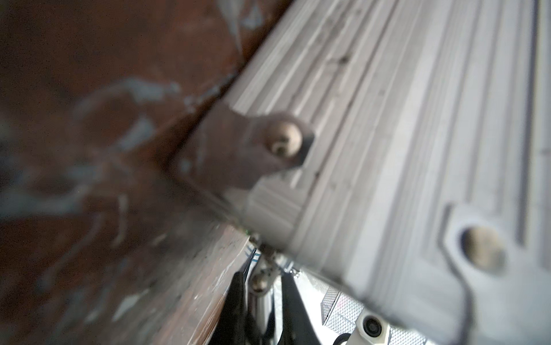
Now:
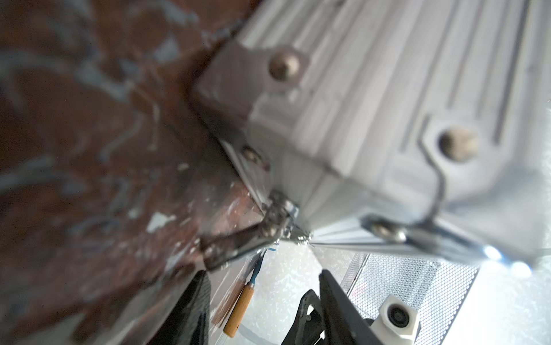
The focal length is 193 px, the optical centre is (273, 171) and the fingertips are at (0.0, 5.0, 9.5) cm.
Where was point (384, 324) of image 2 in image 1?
[360, 335]
